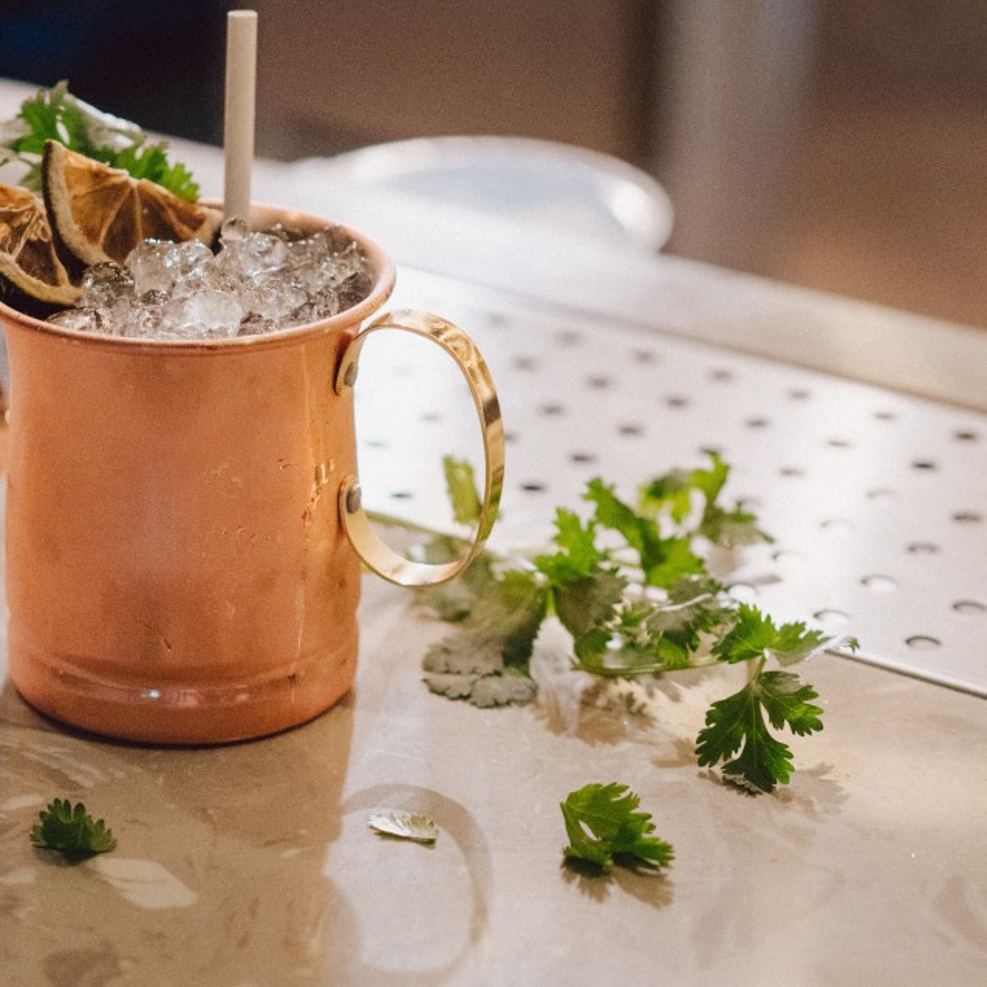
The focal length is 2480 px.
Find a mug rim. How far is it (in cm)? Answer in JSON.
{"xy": [217, 344], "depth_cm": 49.4}
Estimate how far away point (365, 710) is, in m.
0.553
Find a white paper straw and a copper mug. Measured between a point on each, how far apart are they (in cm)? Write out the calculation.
White paper straw: at (240, 109), depth ≈ 51.8 cm
Copper mug: at (201, 519), depth ≈ 50.9 cm
Offset across the image ≈ 8.6 cm
Depth offset = 51.8 − 50.9 = 0.9 cm
Total distance = √(offset across the image² + depth offset²) = √(8.6² + 0.9²) = 8.6 cm
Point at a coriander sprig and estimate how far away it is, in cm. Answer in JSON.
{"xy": [635, 611], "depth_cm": 56.6}
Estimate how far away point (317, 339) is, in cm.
50.4
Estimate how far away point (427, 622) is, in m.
0.589
